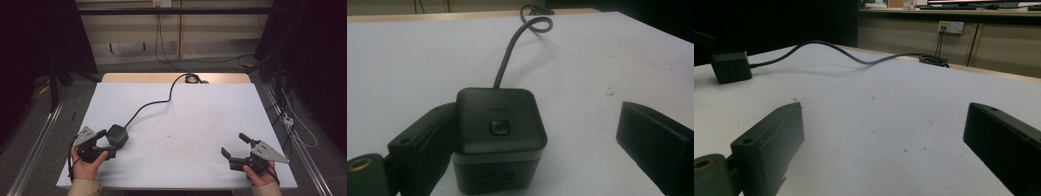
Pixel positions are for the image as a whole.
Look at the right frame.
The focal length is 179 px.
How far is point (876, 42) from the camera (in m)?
1.744
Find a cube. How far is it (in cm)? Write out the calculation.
Position in the image: (731, 68)
Opposite edges: (728, 53), (733, 81)
Span in the image = √((733 − 728)² + (81 − 53)²) = 28 px
Physical span ≈ 5.7 cm
Distance = focal length × physical span ÷ span in the image = 179 × 5.7 ÷ 28 = 36.4 cm
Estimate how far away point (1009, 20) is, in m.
1.159
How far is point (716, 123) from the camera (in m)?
0.239
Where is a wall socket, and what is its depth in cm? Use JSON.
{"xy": [951, 27], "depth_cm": 132.7}
